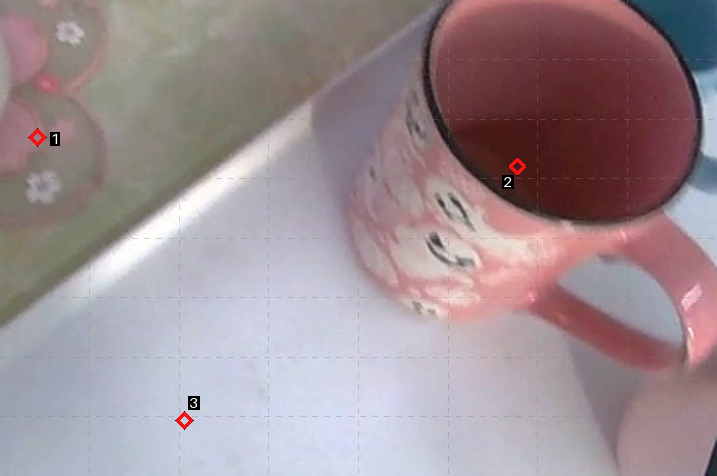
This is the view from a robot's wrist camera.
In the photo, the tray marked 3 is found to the left of the gripper.
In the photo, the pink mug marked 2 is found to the right of the gripper.
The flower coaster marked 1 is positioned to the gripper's left.
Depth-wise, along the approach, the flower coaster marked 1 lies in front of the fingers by 21.5 centimetres.
